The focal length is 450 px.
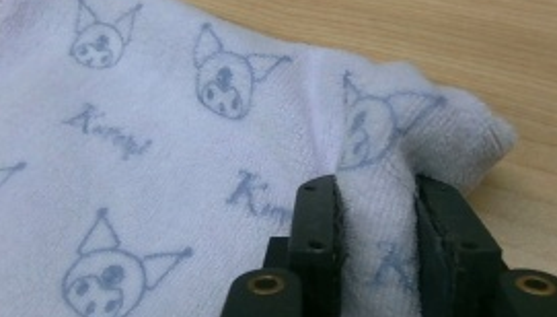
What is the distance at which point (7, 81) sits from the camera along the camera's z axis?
0.143 m

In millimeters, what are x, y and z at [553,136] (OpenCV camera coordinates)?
(76, -6, 116)

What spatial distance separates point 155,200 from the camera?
107mm

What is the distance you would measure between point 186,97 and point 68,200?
3.7cm

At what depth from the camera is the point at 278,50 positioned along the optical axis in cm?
11.3

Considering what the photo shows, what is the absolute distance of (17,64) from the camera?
15.0cm

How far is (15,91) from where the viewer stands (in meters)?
0.137

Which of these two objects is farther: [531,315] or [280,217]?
[280,217]

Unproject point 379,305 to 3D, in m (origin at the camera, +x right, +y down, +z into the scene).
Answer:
(0.018, 0.026, 0.077)

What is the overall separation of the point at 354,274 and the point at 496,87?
0.084 meters

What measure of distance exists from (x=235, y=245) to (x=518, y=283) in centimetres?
5.7

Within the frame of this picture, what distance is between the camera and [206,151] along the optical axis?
0.110 m

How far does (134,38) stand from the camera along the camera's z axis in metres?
0.133

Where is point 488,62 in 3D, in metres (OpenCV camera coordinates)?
(0.066, -0.030, 0.135)

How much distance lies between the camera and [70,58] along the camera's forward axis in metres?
0.139

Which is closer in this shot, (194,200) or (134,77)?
(194,200)

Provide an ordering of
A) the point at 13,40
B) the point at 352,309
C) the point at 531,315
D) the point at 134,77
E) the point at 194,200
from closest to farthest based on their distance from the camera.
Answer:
the point at 531,315 < the point at 352,309 < the point at 194,200 < the point at 134,77 < the point at 13,40

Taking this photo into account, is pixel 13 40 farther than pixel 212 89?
Yes

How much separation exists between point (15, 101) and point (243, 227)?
0.262 ft

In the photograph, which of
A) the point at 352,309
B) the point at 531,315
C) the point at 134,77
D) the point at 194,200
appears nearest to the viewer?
the point at 531,315

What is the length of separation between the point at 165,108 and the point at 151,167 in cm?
1.7

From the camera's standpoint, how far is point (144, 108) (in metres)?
0.123

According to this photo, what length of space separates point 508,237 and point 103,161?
0.338ft
